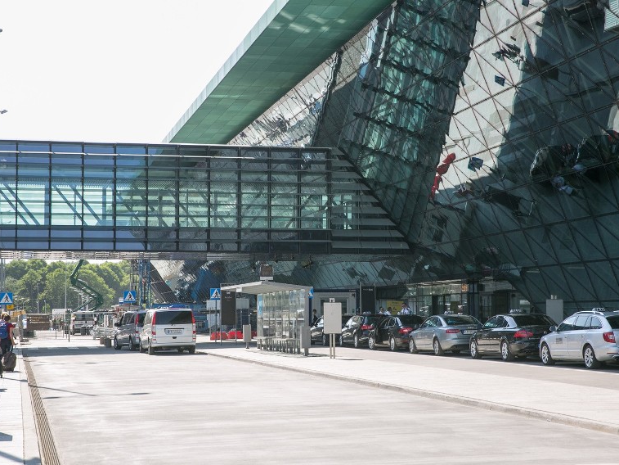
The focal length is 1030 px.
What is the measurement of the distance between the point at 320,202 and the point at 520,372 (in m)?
31.4

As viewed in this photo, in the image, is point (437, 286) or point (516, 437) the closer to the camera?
point (516, 437)

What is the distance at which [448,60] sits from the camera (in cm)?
4146

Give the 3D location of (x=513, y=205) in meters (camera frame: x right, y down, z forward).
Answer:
(7.78, -1.01, 39.30)

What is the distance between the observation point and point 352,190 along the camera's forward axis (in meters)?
55.2

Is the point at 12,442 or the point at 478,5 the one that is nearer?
the point at 12,442

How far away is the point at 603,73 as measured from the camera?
30.8m

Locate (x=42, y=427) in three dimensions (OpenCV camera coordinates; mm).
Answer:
(-3647, 2660, 14090)

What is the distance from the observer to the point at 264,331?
4094 centimetres

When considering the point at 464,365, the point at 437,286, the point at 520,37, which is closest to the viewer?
the point at 464,365

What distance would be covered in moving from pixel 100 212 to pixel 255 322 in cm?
2240

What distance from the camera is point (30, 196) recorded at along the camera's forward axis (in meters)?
51.8

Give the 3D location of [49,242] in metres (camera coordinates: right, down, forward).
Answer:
(-13.04, 0.51, 51.80)

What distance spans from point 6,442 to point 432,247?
1541 inches

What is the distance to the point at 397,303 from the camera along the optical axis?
50620mm

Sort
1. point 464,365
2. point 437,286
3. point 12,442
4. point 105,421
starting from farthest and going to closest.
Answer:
1. point 437,286
2. point 464,365
3. point 105,421
4. point 12,442

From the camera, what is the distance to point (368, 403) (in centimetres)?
1706

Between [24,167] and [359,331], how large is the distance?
66.2ft

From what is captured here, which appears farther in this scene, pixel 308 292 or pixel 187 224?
pixel 187 224

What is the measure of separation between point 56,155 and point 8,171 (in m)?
2.50

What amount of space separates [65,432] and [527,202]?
2724cm

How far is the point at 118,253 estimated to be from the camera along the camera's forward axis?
177 ft

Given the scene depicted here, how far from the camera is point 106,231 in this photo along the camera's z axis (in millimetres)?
52262
